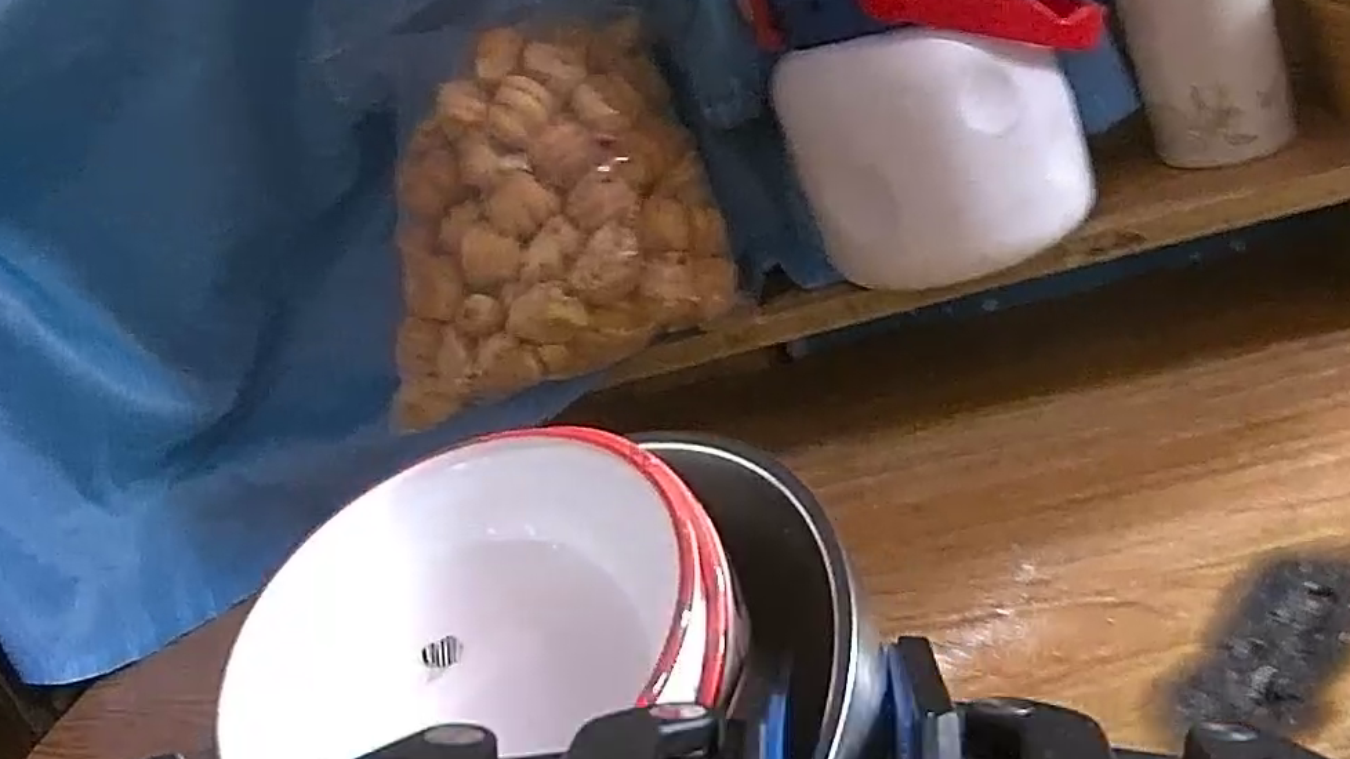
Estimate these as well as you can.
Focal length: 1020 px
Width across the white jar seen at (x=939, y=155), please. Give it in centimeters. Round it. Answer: Around 11 cm, I'd say.
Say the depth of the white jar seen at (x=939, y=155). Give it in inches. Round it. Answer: The depth is 14 in.
